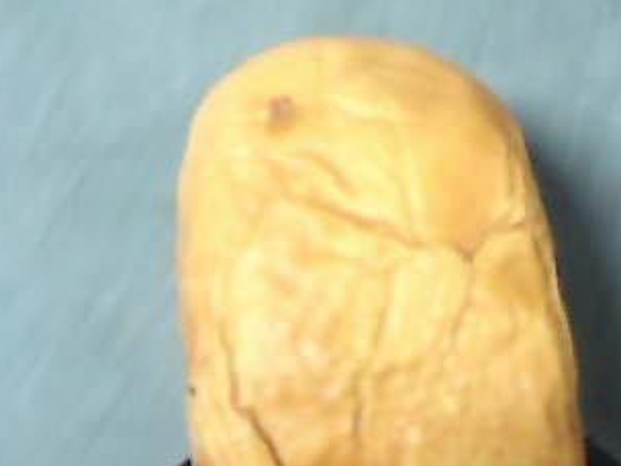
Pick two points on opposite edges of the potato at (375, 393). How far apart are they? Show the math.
True size: about 4.3 cm
Opposite edges: (188, 416), (575, 370)
Size in pixels = sqrt((575 - 188)^2 + (416 - 370)^2) = 390 px
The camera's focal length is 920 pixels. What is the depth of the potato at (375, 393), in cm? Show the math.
Distance from the camera = focal length * true size / size in pixels = 920 * 4.3 / 390 = 10.1 cm
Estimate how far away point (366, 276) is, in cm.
9.8
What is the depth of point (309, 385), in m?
0.10
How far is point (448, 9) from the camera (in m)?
0.16
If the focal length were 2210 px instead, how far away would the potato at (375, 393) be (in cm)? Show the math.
Distance from the camera = focal length * true size / size in pixels = 2210 * 4.3 / 390 = 24.4 cm
